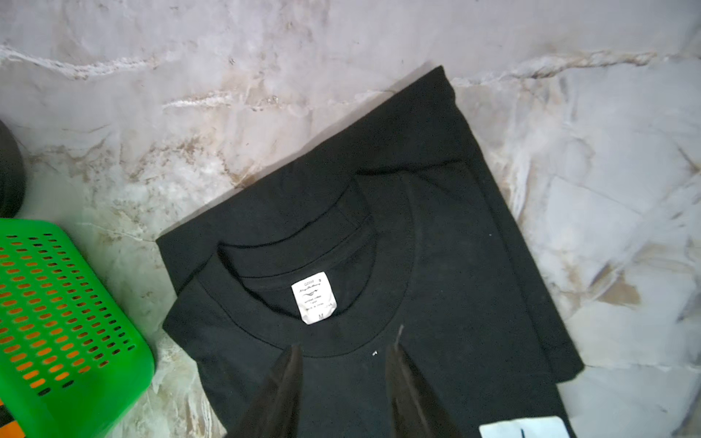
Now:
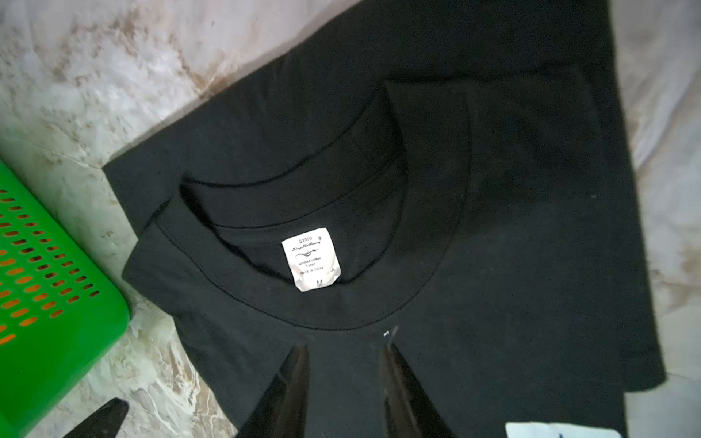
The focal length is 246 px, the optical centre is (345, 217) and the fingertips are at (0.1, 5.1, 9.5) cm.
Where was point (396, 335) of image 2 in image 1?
[382, 353]
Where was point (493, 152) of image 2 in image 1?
[425, 212]
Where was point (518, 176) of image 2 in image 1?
[444, 226]
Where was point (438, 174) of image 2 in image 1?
[395, 228]
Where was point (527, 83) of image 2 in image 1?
[436, 172]
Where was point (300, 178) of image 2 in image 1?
[304, 237]
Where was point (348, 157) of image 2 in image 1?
[336, 221]
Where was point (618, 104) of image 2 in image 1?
[493, 180]
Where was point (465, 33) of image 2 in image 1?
[397, 146]
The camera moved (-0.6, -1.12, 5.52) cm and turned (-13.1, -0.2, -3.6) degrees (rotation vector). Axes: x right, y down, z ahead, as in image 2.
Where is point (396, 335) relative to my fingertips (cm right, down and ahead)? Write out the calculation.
In image 1: (382, 353)
Lens distortion: small
Without the rotation = (382, 353) rotated by (13.1, 0.2, 3.6) degrees = (373, 289)
Shift in y = 289 - 335 = -46 px
Pixels from centre = 289 - 217 = 72 px
Depth = (focal length · move down - pixels from centre · move ahead) / shift = (246 · (-1.12) - 72 · 5.52) / (-46) = (-275.52 - 397.44) / (-46) = -672.96 / (-46) = 14.6 cm
Right of the camera ≈ 3.1 cm
Down from the camera ≈ 6.6 cm
From the fingertips = (right, down, depth) - fingertips = (3.1, 6.6, 14.6) - (0.1, 5.1, 9.5) = (3.0, 1.5, 5.1) cm
Is that point where the fingertips would close? no
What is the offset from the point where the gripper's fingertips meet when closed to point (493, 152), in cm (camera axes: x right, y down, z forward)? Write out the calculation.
In image 1: (425, 212)
Lens distortion: small
Without the rotation = (425, 212) rotated by (13.1, 0.2, 3.6) degrees = (430, 160)
Shift in x = 430 - 493 = -63 px
Pixels from centre = 430 - 345 = 85 px
Depth = (focal length · move right - pixels from centre · move ahead) / shift = (246 · (-0.6) - 85 · 5.52) / (-63) = (-147.6 - 469.2) / (-63) = -616.8 / (-63) = 9.8 cm
Right of the camera ≈ 5.9 cm
Down from the camera ≈ -2.4 cm
From the fingertips = (right, down, depth) - fingertips = (5.9, -2.4, 9.8) - (0.1, 5.1, 9.5) = (5.8, -7.5, 0.3) cm
Is that point where the fingertips would close? no
